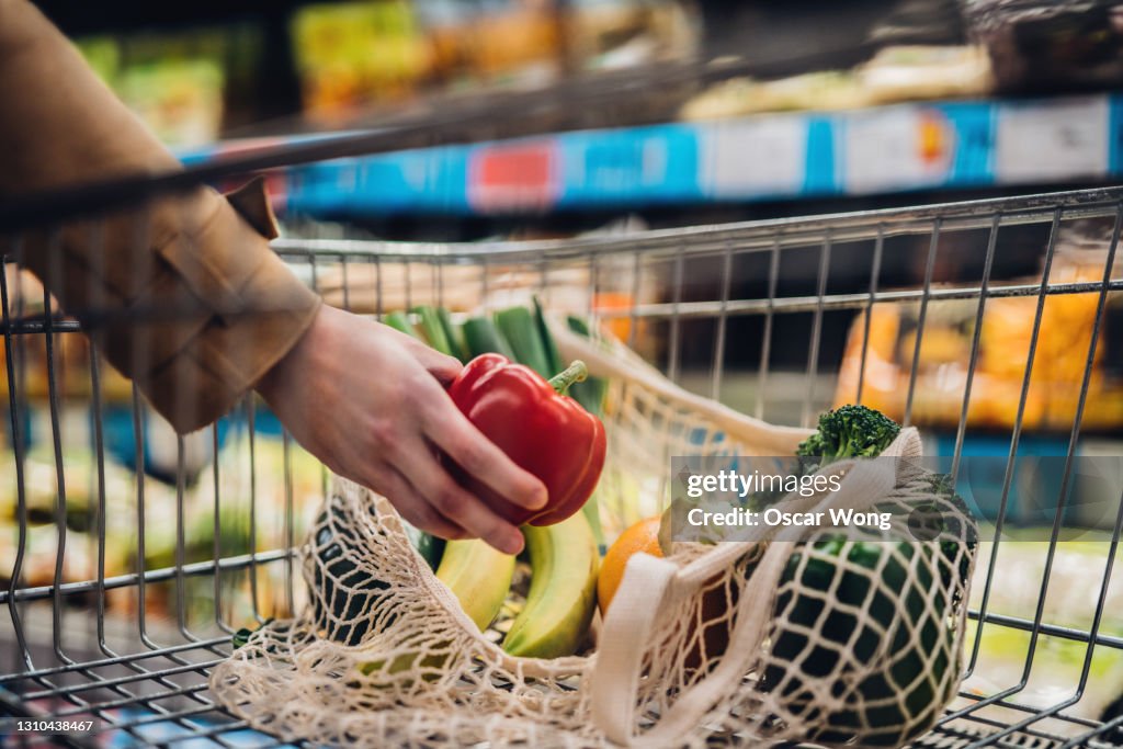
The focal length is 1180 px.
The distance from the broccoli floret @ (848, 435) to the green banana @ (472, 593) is 208 mm.
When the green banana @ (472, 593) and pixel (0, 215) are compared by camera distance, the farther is the green banana @ (472, 593).
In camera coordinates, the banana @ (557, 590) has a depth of 622 mm.
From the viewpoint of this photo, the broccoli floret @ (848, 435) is 558 mm away.
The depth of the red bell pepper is 563 mm.
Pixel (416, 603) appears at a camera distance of 546 mm.
